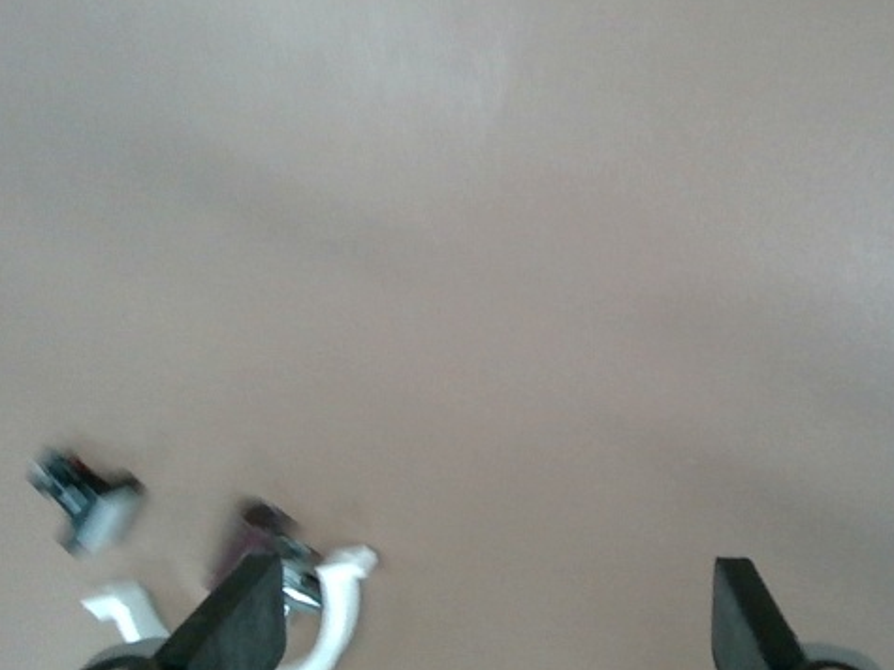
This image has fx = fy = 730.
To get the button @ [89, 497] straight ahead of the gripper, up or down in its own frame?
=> down
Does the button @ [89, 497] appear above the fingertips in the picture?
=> yes
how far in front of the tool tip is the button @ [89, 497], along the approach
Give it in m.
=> 0.298 m
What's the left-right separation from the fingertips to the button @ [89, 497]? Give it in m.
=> 0.285 m left
